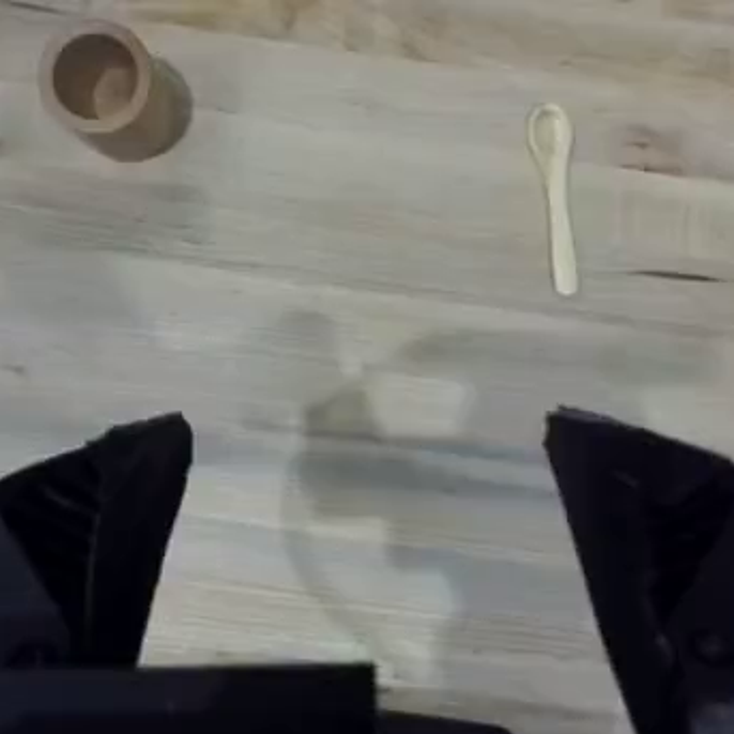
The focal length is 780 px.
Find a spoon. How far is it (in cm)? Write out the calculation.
Pixel: (551, 125)
Edge pixels: (547, 103), (566, 295)
Span in pixels = sqrt((566 - 547)^2 + (295 - 103)^2) = 193 px
Actual span ≈ 11.3 cm
Distance = focal length * actual span / span in pixels = 780 * 11.3 / 193 = 45.7 cm
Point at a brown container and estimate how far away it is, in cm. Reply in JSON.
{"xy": [112, 93], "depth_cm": 43.8}
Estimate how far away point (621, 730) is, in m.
0.467
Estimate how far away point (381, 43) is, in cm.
45.6
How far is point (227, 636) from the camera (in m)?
0.462
